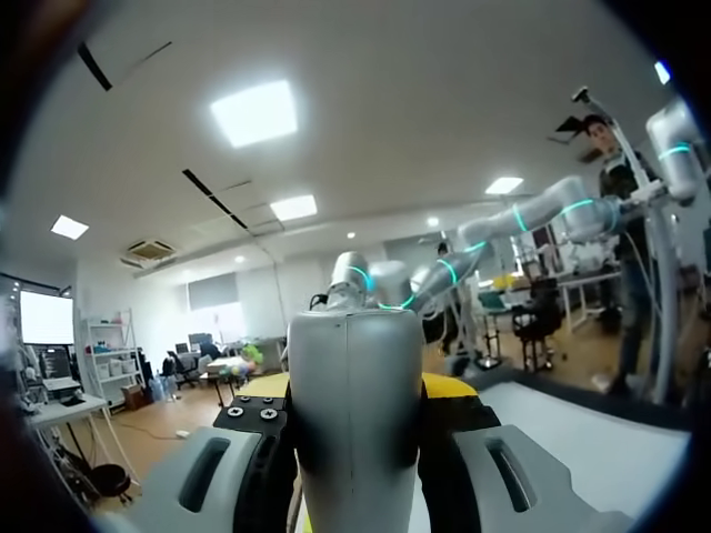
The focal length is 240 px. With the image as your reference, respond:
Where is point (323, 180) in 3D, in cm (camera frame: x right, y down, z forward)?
(-45.7, -115.2, 268.6)

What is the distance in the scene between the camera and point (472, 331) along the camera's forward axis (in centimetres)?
206.0

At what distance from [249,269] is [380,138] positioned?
12.356ft

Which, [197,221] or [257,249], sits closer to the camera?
[197,221]

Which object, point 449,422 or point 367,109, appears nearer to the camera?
point 449,422

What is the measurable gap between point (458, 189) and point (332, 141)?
2.532m

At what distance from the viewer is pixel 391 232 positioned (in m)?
4.998

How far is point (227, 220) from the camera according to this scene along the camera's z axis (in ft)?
9.560

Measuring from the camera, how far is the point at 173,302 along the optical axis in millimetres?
4135

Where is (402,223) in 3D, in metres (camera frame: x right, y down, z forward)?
(0.834, -1.029, 4.621)

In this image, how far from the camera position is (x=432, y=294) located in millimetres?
657

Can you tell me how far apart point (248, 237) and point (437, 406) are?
4.234 meters

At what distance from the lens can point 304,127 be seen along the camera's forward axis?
1.702m

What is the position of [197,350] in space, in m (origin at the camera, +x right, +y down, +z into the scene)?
(-3.476, 1.603, 3.914)

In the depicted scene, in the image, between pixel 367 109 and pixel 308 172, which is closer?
pixel 367 109

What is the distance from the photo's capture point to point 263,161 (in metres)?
1.993

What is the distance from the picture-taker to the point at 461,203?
423.7 cm

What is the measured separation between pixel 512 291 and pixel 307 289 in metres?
4.091

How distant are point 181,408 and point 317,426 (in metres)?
4.025

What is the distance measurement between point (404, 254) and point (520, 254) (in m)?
2.640

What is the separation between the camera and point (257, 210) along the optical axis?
292.3 centimetres

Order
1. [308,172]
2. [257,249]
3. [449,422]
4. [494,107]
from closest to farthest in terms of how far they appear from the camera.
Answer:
[449,422]
[494,107]
[308,172]
[257,249]

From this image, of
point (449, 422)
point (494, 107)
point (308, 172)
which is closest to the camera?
point (449, 422)
